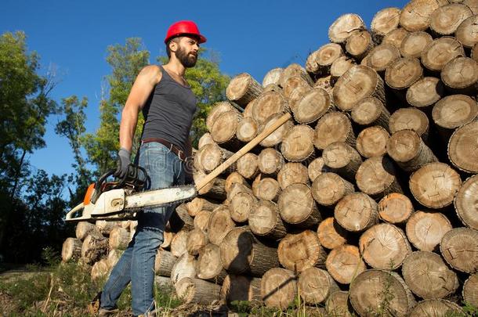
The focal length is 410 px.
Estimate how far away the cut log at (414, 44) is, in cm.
431.6
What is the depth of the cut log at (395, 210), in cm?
370.1
